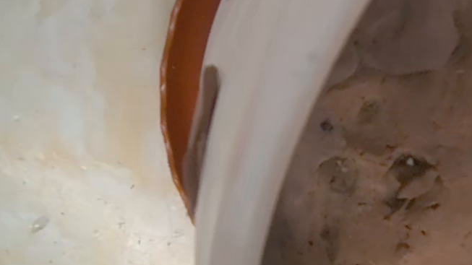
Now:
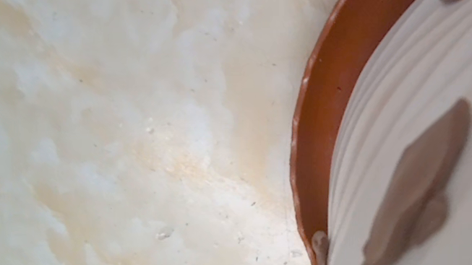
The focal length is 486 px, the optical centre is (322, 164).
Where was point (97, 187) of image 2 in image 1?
out of view
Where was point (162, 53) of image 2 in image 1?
[25, 39]
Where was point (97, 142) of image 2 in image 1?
out of view
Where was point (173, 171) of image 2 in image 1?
[43, 159]
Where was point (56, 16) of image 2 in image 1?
out of view
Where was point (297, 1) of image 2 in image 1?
out of view
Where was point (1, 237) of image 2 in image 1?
out of view
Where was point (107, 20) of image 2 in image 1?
out of view
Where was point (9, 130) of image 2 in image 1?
out of view
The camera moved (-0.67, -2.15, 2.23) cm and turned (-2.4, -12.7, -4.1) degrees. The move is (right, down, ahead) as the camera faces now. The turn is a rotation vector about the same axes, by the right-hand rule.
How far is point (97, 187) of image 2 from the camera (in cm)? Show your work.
In image 1: out of view, so can't triangulate
Estimated depth ~ 21.7 cm
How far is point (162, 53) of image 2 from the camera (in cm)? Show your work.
In image 1: (25, 39)
Lens distortion: small, but non-square pixels can throw off triangulation
Estimated depth ~ 19.4 cm
